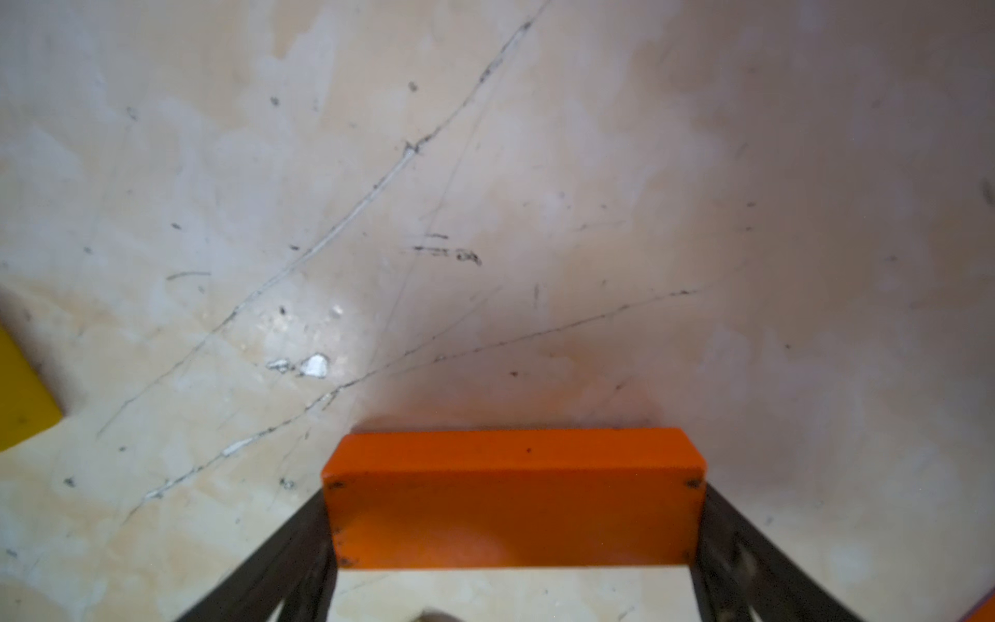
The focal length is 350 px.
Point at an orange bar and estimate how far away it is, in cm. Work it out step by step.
Pixel: (516, 497)
Endpoints: (326, 501), (703, 496)
Size in the image = sqrt((703 - 326)**2 + (501 - 496)**2) = 377 px
Actual size ~ 9.0 cm
Depth = focal length * actual size / size in the image = 350 * 9.0 / 377 = 8.4 cm
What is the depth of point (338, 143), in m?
0.079
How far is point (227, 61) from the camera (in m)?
0.075
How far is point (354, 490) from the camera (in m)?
0.082
